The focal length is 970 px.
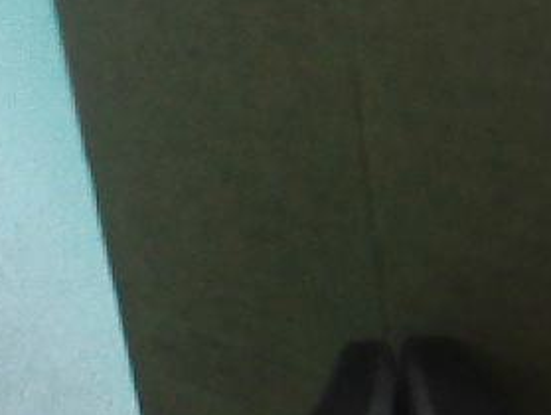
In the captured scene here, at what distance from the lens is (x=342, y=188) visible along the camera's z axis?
0.374ft

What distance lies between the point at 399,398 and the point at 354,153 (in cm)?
2.8

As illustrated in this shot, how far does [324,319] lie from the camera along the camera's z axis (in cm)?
12.4

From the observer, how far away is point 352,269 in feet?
0.39

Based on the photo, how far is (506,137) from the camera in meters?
0.10

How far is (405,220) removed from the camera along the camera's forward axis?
0.361 ft

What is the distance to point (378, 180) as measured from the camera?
0.362 feet

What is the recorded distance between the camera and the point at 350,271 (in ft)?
0.39

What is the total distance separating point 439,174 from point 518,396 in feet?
0.09

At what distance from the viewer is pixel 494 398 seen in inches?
4.34

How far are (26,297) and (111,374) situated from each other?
0.182 ft

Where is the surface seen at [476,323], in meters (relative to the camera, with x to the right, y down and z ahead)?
(0.023, 0.013, 0.109)

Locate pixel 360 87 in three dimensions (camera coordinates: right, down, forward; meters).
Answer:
(0.009, -0.013, 0.107)

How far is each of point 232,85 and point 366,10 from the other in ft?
0.07

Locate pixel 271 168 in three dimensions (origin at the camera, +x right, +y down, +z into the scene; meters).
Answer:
(0.000, -0.005, 0.120)

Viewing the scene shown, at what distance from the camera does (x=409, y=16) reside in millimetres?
100
